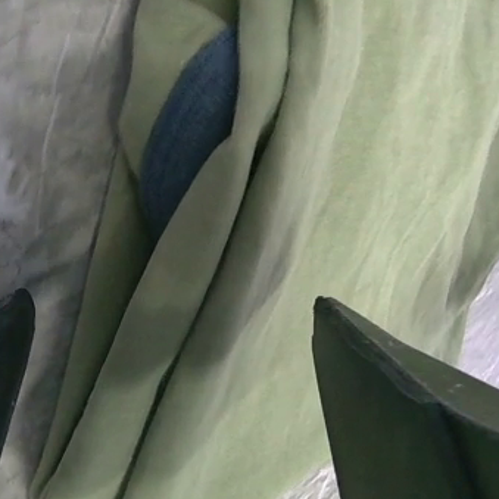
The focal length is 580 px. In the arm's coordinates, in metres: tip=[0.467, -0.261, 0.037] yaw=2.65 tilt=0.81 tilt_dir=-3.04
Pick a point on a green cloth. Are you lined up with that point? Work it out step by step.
Green cloth: pixel (389, 153)
Spot straight below the gripper: (166, 306)
Offset right in the image ≈ 0.095 m
Offset up in the image ≈ 0.021 m
Image right, in the arm's axes = (cos(yaw), sin(yaw)) = (cos(2.65), sin(2.65)) = (-0.882, 0.472)
Image up, in the arm's axes = (-sin(yaw), cos(yaw)) = (-0.472, -0.882)
Move = offset right × image right + offset up × image up = 0.095 × (-0.882, 0.472) + 0.021 × (-0.472, -0.882) = (-0.094, 0.026) m
Goal = tip + move = (0.467, -0.261) + (-0.094, 0.026) = (0.373, -0.235) m
Distance to move = √((-0.094)² + 0.026²) = 0.098 m
Lined up (within 0.02 m)? 0.098 ≥ 0.02, so no
